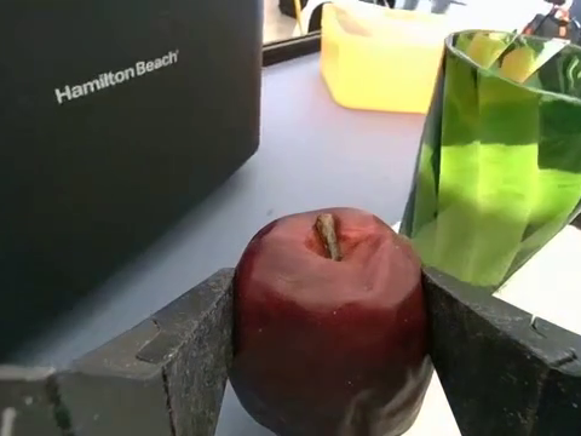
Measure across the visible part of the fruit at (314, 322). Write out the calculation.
Real span ~ 4.6 cm
Edges: (235, 322), (425, 322)
Apparent span = 425 - 235 = 190 px
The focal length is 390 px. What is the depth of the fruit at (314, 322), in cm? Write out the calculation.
Distance from the camera = focal length * real span / apparent span = 390 * 4.6 / 190 = 9.4 cm
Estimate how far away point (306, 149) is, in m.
0.341
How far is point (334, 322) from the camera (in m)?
0.088
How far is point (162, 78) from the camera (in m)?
0.180
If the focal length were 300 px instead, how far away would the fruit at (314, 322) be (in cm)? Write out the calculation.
Distance from the camera = focal length * real span / apparent span = 300 * 4.6 / 190 = 7.3 cm
